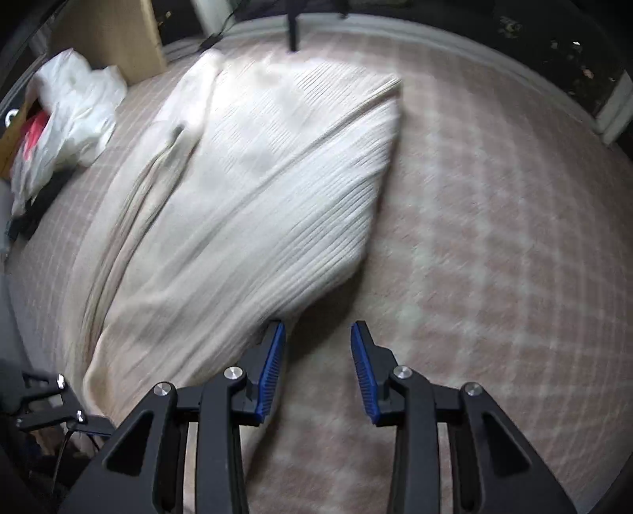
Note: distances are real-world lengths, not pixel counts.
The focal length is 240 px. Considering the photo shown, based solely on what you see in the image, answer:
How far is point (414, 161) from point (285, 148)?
4.26 inches

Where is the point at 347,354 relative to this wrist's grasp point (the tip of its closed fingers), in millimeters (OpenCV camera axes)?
(17, 18, 10)

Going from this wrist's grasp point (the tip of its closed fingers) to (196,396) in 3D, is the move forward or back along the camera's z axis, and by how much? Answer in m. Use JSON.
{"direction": "back", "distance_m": 0.059}

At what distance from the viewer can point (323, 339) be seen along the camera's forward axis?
0.144 meters

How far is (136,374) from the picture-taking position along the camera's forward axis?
0.462 feet

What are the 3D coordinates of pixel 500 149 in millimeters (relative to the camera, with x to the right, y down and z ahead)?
(191, -118, 179)

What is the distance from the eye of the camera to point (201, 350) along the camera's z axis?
136mm

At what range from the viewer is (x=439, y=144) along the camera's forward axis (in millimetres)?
186

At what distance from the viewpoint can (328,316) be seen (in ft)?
0.485

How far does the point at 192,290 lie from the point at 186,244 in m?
0.040

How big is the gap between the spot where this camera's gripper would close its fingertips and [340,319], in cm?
2.2

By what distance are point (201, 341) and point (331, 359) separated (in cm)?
8.4

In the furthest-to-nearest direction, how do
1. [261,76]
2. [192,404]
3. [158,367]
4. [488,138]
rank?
[261,76]
[488,138]
[158,367]
[192,404]

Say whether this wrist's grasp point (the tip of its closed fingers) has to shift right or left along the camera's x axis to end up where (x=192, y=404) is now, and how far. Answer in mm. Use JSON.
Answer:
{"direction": "left", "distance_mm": 44}

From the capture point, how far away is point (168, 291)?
154mm

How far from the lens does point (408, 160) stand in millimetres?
182

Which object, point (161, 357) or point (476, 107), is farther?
point (476, 107)

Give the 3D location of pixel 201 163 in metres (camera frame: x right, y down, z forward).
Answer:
(-0.107, -0.093, 0.197)

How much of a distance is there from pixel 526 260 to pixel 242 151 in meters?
0.256

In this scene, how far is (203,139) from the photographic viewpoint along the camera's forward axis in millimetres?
209

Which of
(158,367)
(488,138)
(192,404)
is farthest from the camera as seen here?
(488,138)

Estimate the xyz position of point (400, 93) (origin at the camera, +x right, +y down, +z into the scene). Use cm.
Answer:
(9.2, -18.7, 20.9)

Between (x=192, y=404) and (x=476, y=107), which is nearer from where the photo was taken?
(x=192, y=404)

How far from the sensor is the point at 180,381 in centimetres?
13.1

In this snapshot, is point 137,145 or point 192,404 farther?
point 137,145

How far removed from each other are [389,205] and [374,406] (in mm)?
138

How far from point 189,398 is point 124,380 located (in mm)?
146
